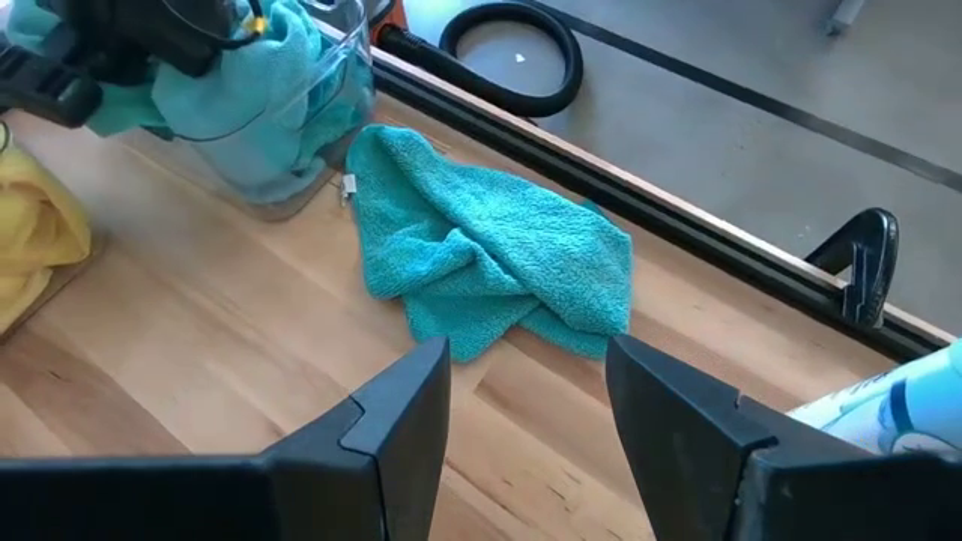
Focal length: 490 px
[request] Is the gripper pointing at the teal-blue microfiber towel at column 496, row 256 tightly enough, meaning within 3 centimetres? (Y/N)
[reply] N.
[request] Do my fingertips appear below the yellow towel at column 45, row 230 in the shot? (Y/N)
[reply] Y.
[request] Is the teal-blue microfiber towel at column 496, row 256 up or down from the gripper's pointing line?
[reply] Down.
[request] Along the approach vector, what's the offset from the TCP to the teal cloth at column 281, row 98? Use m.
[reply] Around 0.262 metres.
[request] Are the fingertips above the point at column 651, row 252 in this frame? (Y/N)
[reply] N.
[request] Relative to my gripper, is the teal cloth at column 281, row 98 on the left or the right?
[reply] Left.
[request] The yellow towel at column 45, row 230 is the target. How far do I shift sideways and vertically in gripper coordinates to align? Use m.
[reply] 0.331 metres to the left and 0.039 metres down.
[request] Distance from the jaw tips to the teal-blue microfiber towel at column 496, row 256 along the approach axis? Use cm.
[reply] Around 23.2 centimetres.
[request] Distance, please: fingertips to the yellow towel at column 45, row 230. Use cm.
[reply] Around 41.0 centimetres.
